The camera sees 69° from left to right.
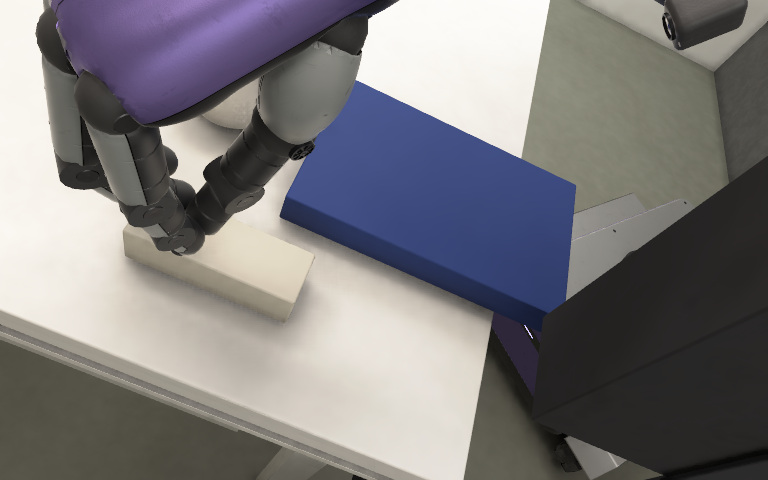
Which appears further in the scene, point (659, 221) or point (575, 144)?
point (575, 144)

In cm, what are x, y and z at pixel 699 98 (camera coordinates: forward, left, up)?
(243.5, -137.3, 61.6)

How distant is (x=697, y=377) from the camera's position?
0.31 m

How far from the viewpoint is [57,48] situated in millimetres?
235

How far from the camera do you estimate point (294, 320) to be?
18.49 inches

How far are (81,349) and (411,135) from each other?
1.169 ft

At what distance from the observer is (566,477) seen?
4.292 feet

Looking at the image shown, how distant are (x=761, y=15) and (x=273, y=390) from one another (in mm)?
2772

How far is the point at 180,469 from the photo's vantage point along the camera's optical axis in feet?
3.47

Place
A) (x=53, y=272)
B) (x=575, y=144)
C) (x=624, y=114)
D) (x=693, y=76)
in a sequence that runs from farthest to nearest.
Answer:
(x=693, y=76) → (x=624, y=114) → (x=575, y=144) → (x=53, y=272)

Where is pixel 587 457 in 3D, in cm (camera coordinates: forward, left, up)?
(119.8, -43.6, -46.6)

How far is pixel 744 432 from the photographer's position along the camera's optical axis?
1.111 ft

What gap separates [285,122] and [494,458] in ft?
3.85

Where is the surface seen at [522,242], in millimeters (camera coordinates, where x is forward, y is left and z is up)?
(553, -137, -2)

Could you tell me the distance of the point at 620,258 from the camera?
134.0 centimetres

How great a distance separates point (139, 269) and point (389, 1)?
307 millimetres

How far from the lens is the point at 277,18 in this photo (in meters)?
0.23

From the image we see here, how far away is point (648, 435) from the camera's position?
0.38m

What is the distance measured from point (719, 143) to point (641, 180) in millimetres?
581

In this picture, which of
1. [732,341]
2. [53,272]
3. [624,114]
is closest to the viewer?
[732,341]

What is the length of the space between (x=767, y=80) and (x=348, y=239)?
2.38 m

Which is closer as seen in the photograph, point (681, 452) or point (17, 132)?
point (681, 452)

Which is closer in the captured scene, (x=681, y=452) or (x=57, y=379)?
(x=681, y=452)
